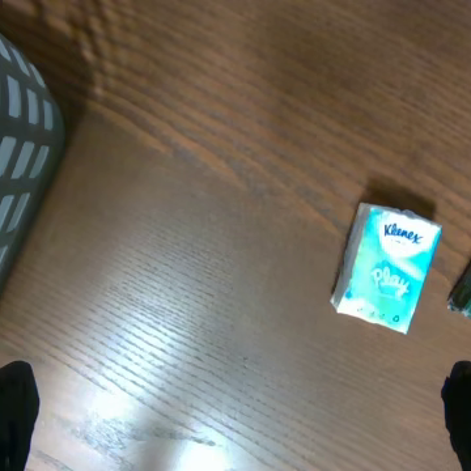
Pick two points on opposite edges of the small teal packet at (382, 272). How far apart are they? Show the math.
Real size ≈ 7.5 cm
Endpoints: (367, 320), (403, 210)
Size in the image = √((403 - 367)² + (320 - 210)²) = 116 px
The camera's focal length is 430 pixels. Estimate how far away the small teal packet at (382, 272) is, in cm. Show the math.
Distance = focal length · real size / size in the image = 430 · 7.5 / 116 = 27.8 cm
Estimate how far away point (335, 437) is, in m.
0.319
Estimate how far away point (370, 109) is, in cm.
29.6
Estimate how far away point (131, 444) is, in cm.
32.7
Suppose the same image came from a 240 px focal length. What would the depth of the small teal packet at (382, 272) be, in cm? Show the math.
Distance = focal length · real size / size in the image = 240 · 7.5 / 116 = 15.5 cm
